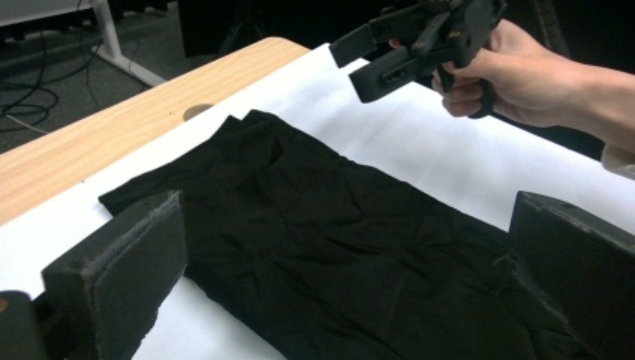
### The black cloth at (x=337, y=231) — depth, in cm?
26.5 cm

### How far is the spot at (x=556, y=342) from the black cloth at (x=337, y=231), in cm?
17.6 cm

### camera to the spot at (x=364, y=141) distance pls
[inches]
14.2 in

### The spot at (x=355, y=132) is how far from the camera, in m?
0.368 m

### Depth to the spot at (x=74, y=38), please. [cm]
163.1 cm

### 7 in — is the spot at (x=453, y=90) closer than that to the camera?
no

